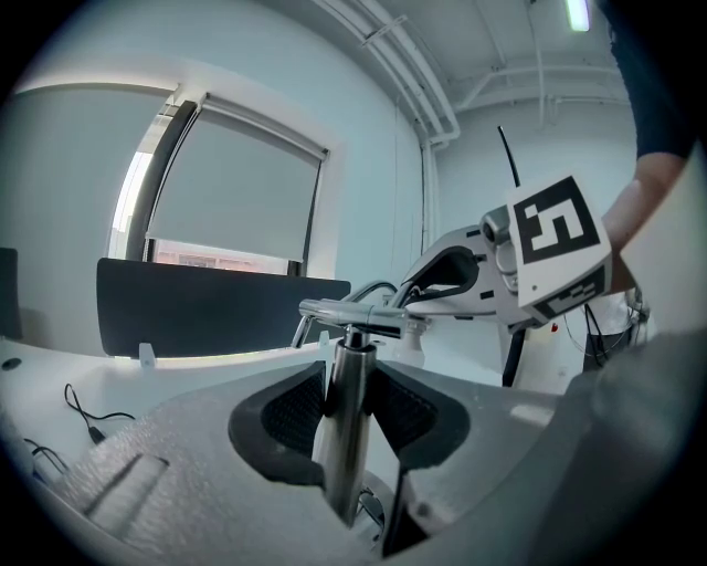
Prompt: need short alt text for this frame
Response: Gripper holding a metal T-shaped bar in a white room

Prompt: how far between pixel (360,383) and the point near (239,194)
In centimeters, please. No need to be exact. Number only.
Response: 83

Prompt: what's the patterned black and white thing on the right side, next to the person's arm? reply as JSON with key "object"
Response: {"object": "fiducial marker cube"}

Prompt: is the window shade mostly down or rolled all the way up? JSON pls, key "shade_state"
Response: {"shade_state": "mostly down"}

